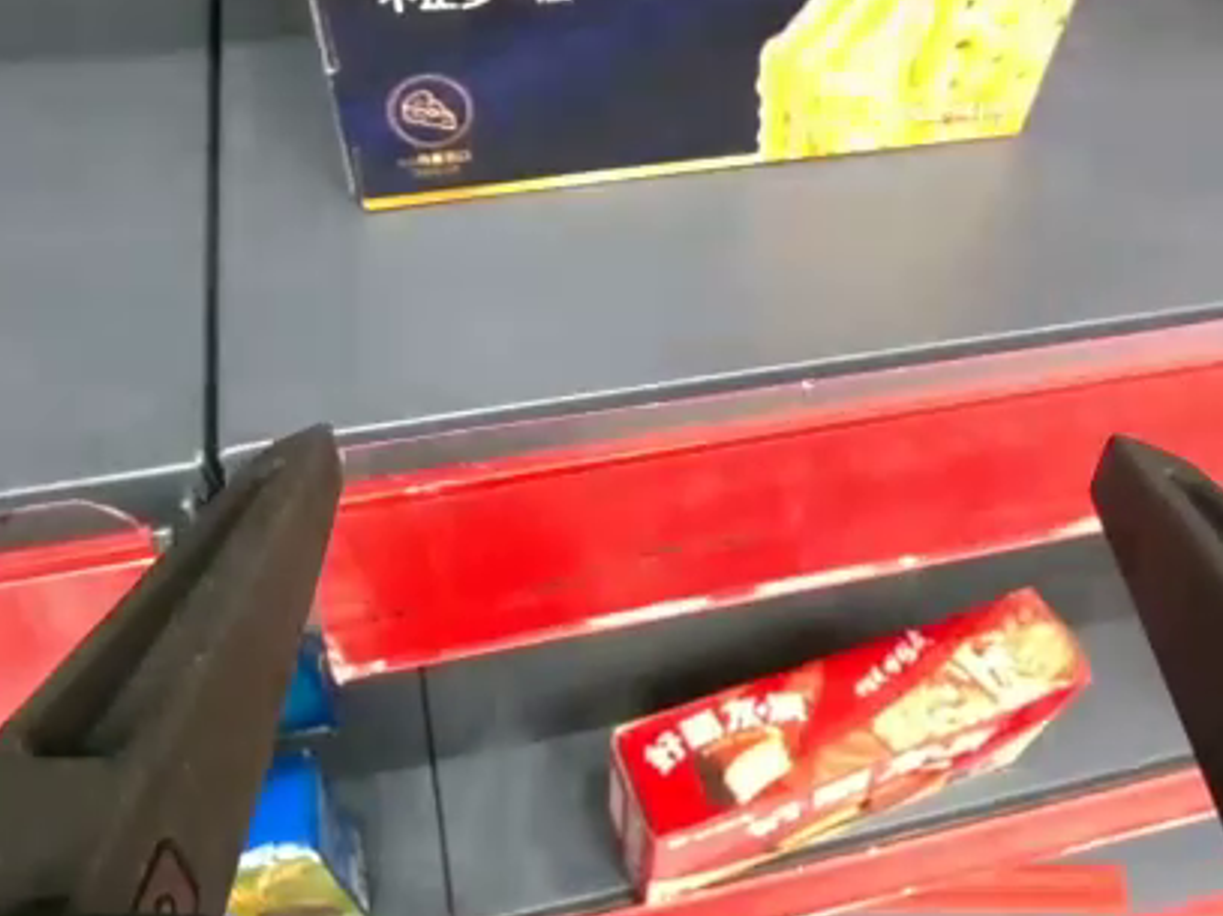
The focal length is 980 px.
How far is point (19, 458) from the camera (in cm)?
18.2
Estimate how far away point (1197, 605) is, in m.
0.101
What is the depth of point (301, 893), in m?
0.457
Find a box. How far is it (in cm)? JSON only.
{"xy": [542, 70], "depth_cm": 20.5}
